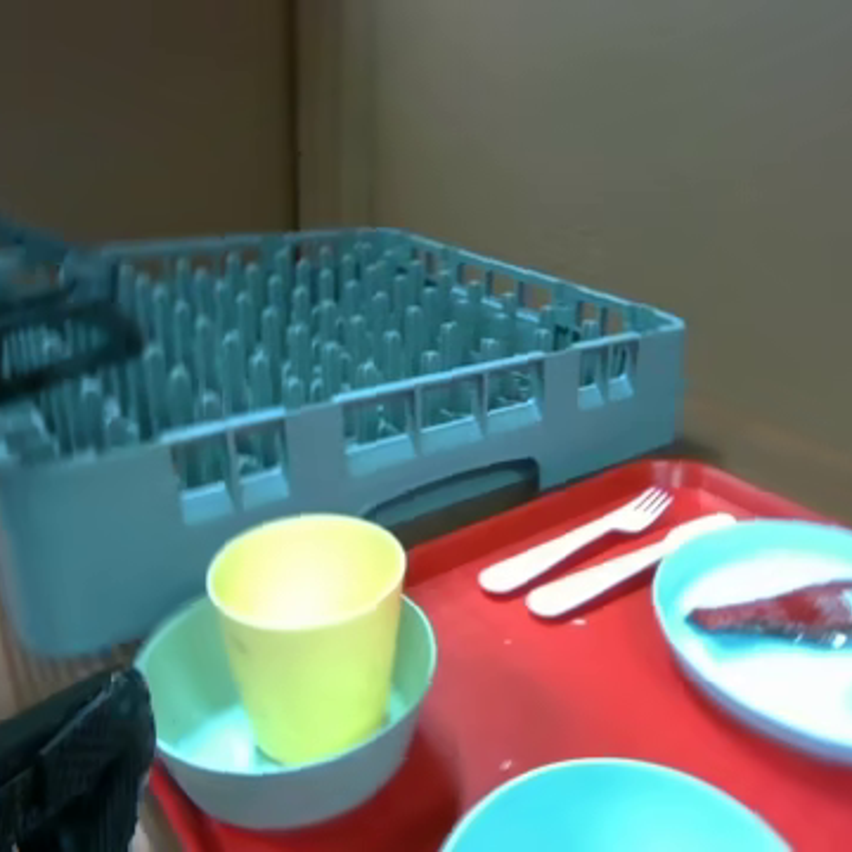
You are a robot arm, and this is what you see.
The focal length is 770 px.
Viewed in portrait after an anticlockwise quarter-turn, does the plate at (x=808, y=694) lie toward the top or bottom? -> top
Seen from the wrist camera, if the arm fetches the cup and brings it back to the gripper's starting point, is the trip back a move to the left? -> no
